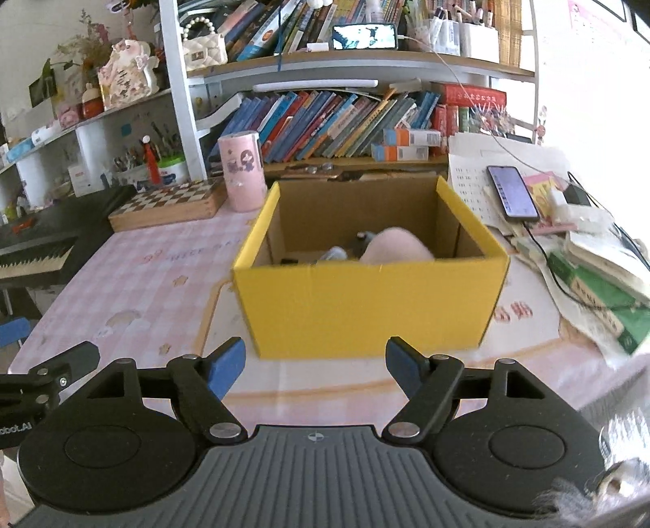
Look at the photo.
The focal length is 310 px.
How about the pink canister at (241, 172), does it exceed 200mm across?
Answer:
no
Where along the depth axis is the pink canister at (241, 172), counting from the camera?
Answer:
about 58.6cm
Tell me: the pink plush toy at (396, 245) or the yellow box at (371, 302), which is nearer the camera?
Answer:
the yellow box
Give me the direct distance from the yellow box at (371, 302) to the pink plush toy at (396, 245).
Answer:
about 10.0cm
